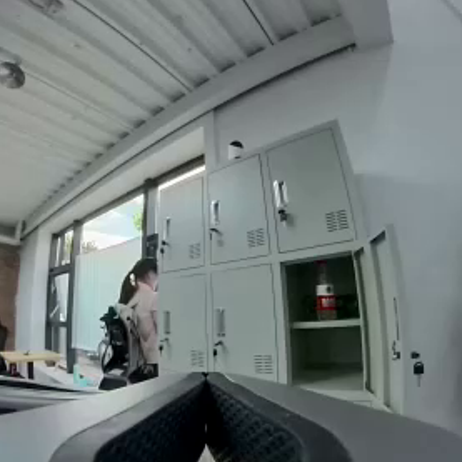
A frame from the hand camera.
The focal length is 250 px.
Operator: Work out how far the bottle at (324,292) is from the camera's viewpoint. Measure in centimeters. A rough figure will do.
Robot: about 81 cm
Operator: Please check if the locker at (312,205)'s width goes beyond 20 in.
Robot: no
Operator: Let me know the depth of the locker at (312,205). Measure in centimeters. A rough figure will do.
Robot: about 80 cm
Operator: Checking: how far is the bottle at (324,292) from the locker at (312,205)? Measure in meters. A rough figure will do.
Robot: about 0.30 m
